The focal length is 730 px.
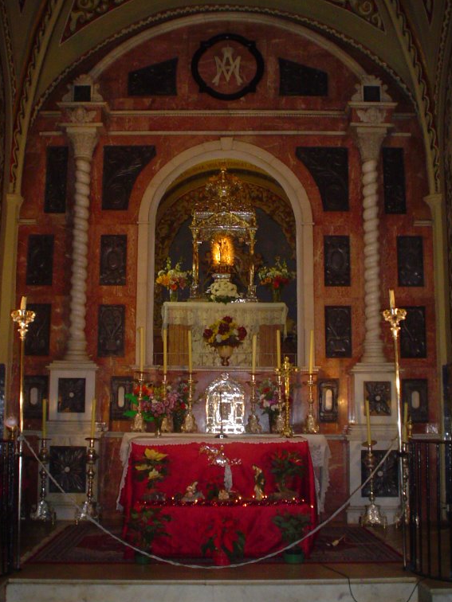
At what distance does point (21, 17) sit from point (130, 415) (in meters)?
5.68

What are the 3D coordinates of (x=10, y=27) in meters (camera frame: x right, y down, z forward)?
(-2.89, -3.67, 9.94)

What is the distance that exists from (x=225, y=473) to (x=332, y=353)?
3517mm

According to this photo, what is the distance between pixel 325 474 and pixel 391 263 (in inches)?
128

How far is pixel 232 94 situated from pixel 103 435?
523 cm

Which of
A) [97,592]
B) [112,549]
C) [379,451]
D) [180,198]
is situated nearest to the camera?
[97,592]

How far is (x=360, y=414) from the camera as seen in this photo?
9624 mm

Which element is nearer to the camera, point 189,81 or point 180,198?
point 189,81

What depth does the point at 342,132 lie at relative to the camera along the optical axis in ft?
34.9

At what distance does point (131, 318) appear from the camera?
10132 mm

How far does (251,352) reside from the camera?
33.3 ft

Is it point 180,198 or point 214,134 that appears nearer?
point 214,134

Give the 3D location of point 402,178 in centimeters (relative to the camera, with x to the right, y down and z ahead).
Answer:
(254, -175, 1050)

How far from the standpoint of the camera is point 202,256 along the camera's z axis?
45.8 feet

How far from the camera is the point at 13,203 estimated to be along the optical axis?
33.3ft

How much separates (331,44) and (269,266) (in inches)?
188

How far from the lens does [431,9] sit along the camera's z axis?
9.84 m

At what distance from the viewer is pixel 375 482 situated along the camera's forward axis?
30.4ft

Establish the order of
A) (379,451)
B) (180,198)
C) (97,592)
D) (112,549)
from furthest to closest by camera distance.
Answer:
(180,198), (379,451), (112,549), (97,592)

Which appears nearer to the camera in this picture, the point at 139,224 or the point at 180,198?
the point at 139,224

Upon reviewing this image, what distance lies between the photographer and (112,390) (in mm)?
9891

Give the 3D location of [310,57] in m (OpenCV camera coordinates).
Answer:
(1.25, -3.61, 10.93)

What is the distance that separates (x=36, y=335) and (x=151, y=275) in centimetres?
182
